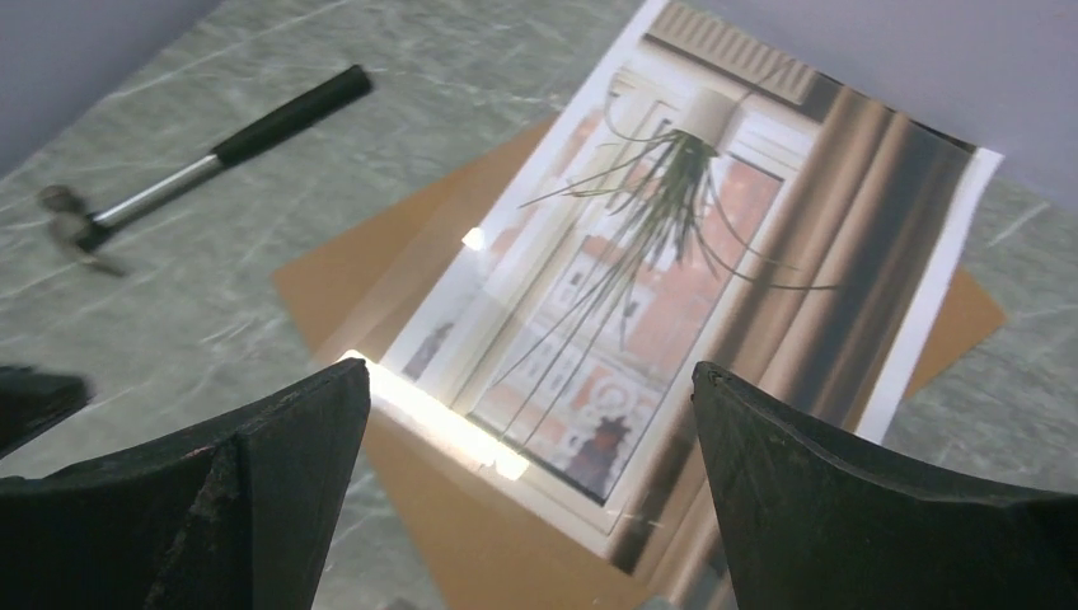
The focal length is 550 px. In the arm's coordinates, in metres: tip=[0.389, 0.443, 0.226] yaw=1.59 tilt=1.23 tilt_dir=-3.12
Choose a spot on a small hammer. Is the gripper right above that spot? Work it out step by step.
Small hammer: pixel (80, 228)
Where the gripper would land: (547, 448)
Error right in the picture ~ -0.319 m
Error up in the picture ~ 0.144 m
Picture right, in the arm's axes = (cos(yaw), sin(yaw)) = (cos(1.59), sin(1.59)) = (-0.019, 1.000)
Picture up, in the arm's axes = (-sin(yaw), cos(yaw)) = (-1.000, -0.019)
Move = error right * picture right + error up * picture up = -0.319 * (-0.019, 1.000) + 0.144 * (-1.000, -0.019) = (-0.138, -0.322) m
Goal = tip + move = (0.389, 0.443) + (-0.138, -0.322) = (0.251, 0.121) m
Length of the move = sqrt((-0.138)**2 + (-0.322)**2) = 0.350 m
Lined up (within 0.02 m)? 0.350 >= 0.02, so no
